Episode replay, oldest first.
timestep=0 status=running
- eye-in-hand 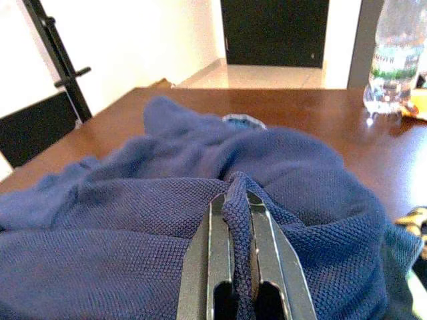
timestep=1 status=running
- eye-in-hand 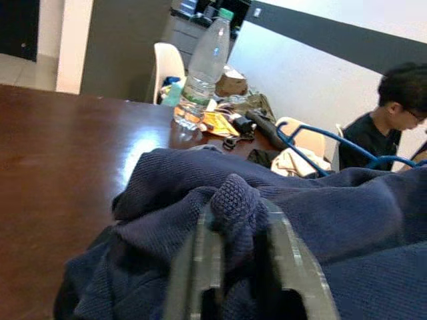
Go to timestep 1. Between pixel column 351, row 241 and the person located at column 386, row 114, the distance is 43.4 inches.
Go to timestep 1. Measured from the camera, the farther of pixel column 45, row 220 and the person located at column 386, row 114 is the person located at column 386, row 114.
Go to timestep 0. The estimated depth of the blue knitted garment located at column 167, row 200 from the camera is 5.2 inches.
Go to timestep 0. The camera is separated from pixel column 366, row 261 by 3.7 inches.
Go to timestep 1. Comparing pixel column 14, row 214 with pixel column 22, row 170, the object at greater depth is pixel column 22, row 170.
